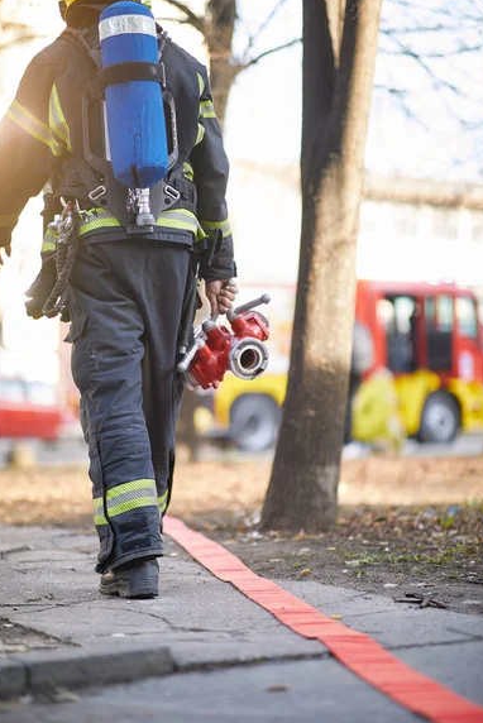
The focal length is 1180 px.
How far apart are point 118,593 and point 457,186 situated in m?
5.40

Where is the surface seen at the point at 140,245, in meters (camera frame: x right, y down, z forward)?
(-0.36, -0.41, 4.19)

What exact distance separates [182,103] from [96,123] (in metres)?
0.35

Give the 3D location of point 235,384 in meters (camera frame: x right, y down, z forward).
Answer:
(-0.10, 0.42, 21.07)

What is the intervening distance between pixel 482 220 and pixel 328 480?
3.68 metres

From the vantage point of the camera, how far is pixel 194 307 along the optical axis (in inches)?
176

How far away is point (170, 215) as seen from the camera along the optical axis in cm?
424

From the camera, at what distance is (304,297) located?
6306 mm

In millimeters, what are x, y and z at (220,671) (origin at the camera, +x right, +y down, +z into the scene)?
(-51, 752, 2856)

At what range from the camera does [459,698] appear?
8.56 feet

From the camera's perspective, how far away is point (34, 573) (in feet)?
15.3

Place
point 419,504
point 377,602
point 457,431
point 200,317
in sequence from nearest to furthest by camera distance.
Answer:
point 377,602
point 419,504
point 200,317
point 457,431

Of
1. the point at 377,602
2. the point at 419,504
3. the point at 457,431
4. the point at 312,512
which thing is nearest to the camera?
the point at 377,602

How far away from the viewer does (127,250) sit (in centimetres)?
416

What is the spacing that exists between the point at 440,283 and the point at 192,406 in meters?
11.7

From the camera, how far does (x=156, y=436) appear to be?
4.34 m

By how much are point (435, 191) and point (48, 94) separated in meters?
5.71

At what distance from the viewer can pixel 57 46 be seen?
4.30 m

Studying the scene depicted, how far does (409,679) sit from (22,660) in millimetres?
914

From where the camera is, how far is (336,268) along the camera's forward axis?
627cm

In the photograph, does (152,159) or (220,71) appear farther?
(220,71)

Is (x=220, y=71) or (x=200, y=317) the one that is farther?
(x=200, y=317)

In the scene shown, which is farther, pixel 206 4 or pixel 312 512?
pixel 206 4
